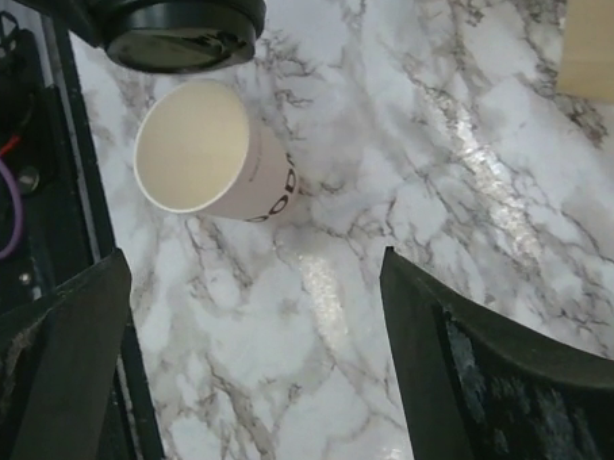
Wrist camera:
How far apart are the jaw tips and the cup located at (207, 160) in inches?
The separation between the fingertips and the cup located at (207, 160) measures 8 in.

